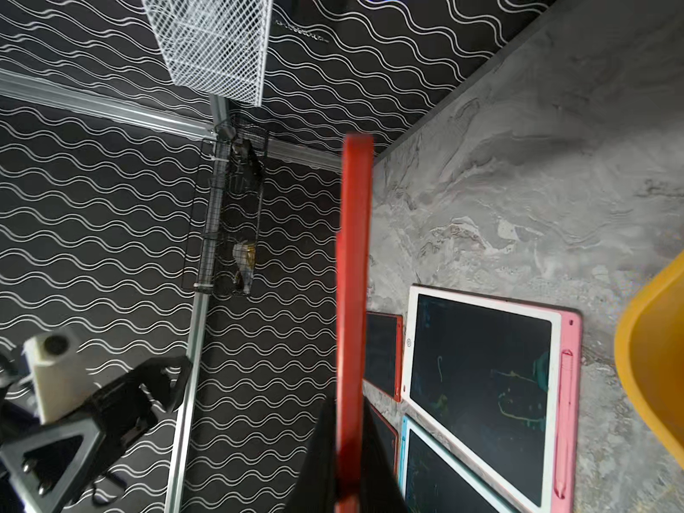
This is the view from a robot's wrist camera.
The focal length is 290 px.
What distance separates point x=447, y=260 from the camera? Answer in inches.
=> Maybe 17.6 inches.
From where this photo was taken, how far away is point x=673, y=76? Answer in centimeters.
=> Looks like 21.6 centimeters.
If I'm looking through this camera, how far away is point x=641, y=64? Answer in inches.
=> The camera is 9.3 inches from point x=641, y=64.
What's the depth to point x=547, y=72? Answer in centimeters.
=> It's 32.0 centimeters away.
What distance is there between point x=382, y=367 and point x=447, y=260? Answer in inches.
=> Best guess: 11.0 inches.
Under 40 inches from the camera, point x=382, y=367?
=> yes
